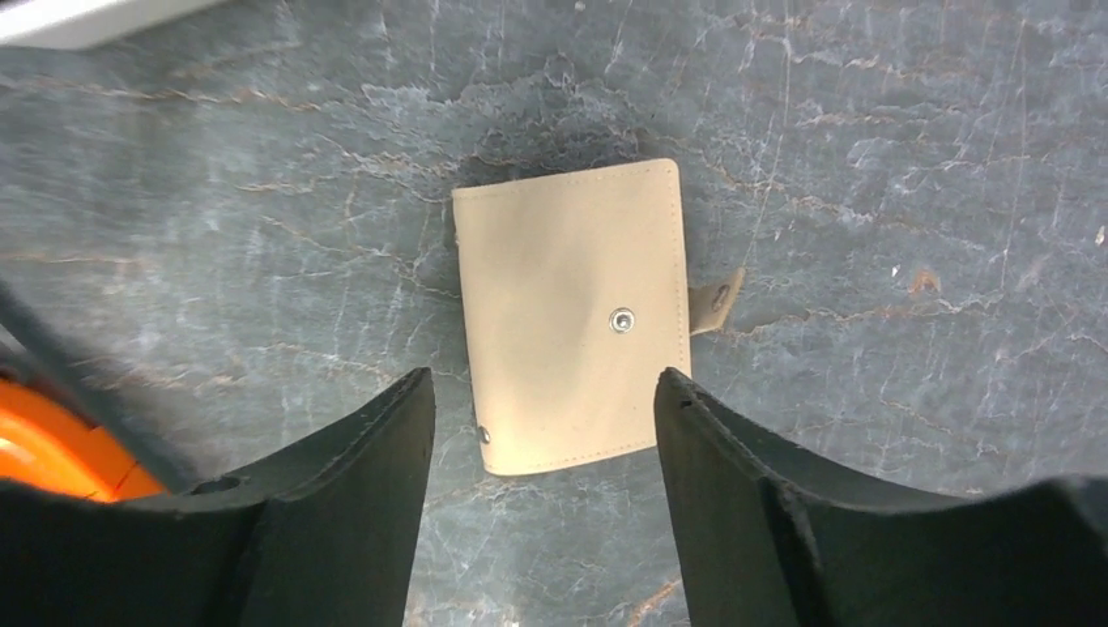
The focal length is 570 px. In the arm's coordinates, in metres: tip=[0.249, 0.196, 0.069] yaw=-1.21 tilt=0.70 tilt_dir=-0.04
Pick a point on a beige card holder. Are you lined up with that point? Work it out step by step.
Beige card holder: at (579, 297)
Where the gripper would land if lowered straight down: (503, 332)
Offset right in the picture ≈ 0.026 m
Offset up in the picture ≈ 0.012 m
Picture right, in the arm's axes = (cos(yaw), sin(yaw)) = (cos(-1.21), sin(-1.21)) = (0.353, -0.936)
Picture up, in the arm's axes = (-sin(yaw), cos(yaw)) = (0.936, 0.353)
Move = offset right * picture right + offset up * picture up = 0.026 * (0.353, -0.936) + 0.012 * (0.936, 0.353) = (0.020, -0.020) m
New position = tip + move = (0.249, 0.196) + (0.020, -0.020) = (0.269, 0.176) m
Length of the move = sqrt(0.020^2 + (-0.020)^2) = 0.028 m
Lined up (within 0.02 m)? 0.028 >= 0.02, so no
